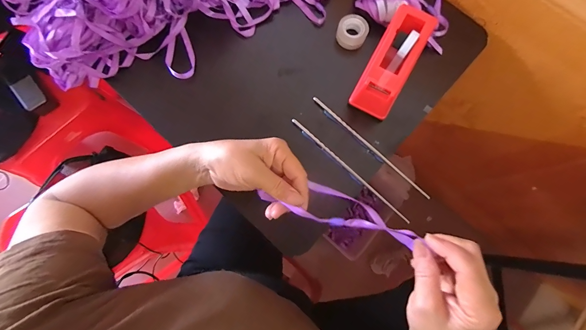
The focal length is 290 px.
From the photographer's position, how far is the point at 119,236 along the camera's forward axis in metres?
0.647

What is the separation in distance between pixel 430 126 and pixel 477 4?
59.2 centimetres

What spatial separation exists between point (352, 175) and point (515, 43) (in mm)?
385

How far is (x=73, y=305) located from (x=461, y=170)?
1096mm

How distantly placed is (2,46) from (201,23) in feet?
2.401

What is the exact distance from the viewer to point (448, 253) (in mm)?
262

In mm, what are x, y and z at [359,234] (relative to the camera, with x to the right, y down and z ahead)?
(247, 259, 1074)

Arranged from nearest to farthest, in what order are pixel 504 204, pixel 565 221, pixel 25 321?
pixel 25 321, pixel 565 221, pixel 504 204

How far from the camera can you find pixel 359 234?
1075mm

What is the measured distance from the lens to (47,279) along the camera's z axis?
245 mm

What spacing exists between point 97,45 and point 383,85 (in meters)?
0.450

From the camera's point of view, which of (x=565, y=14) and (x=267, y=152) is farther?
(x=565, y=14)

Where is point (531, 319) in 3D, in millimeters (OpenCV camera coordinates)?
(914, 594, 1104)

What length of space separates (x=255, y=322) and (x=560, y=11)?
592mm

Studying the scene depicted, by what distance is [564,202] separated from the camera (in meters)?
0.830

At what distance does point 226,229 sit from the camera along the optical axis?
620 mm

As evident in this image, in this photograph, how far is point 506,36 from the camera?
1.647ft

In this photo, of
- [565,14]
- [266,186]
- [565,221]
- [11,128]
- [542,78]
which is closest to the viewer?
[266,186]

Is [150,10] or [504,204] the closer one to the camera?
[150,10]

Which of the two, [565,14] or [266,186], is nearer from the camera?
[266,186]

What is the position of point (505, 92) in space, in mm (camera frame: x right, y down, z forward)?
(447, -152, 605)

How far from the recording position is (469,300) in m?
0.251

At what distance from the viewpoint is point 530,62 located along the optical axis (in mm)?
513
